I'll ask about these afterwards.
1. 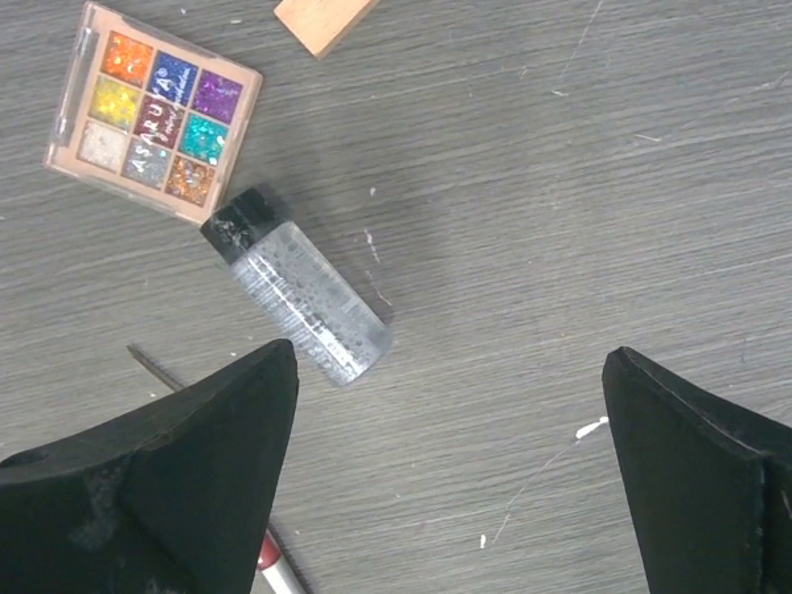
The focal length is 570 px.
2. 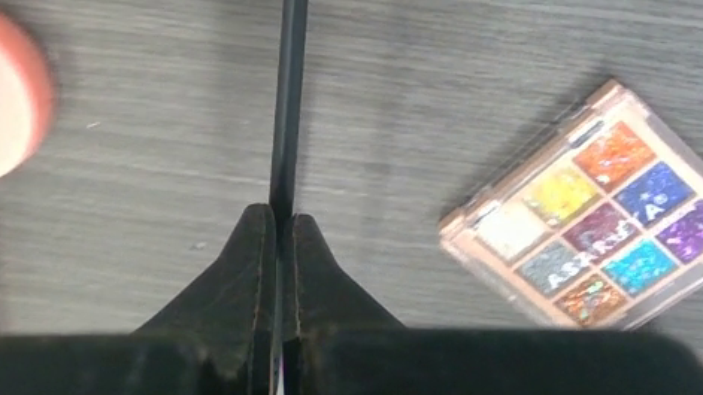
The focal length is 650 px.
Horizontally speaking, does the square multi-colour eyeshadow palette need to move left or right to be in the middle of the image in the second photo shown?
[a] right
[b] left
[b] left
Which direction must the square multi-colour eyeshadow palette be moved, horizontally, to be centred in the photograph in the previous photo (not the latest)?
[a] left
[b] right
[b] right
